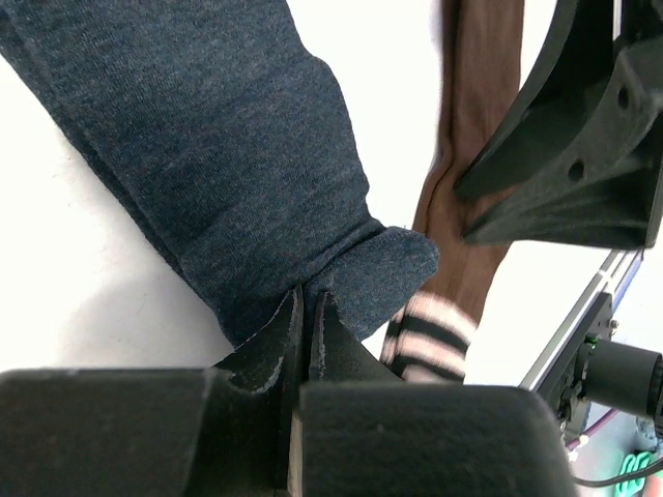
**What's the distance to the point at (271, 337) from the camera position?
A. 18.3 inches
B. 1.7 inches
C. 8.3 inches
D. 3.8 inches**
D

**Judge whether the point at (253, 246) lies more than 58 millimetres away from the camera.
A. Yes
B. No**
A

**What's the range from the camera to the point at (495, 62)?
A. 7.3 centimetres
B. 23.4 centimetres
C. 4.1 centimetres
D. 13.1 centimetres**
B

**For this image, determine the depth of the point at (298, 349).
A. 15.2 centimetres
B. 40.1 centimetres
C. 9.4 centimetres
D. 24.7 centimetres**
C

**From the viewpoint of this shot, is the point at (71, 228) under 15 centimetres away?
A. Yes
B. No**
A

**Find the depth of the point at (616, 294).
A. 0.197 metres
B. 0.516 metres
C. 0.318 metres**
B

